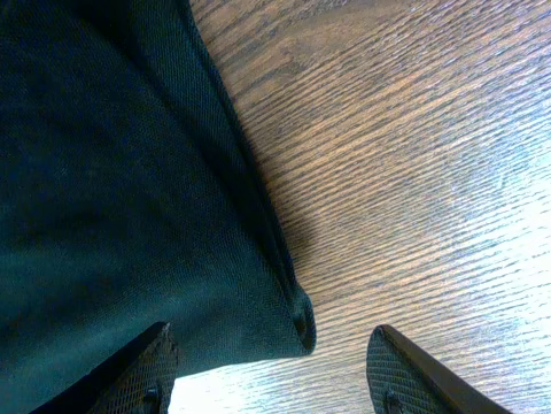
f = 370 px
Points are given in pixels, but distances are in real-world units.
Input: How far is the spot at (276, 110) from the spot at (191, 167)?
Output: 3.6 centimetres
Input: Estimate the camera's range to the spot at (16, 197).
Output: 15.0 centimetres
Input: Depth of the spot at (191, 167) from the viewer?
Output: 12.9 centimetres
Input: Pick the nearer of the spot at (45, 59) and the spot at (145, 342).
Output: the spot at (145, 342)
